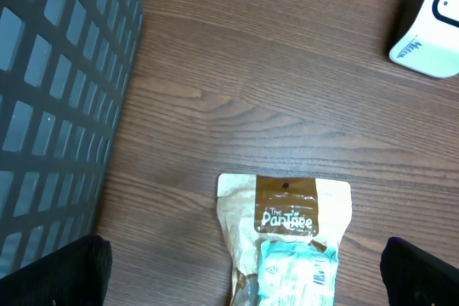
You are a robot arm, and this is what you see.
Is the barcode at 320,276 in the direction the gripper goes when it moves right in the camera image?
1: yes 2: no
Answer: 1
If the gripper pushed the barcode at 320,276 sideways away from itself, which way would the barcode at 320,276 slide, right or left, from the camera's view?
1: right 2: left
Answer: 1
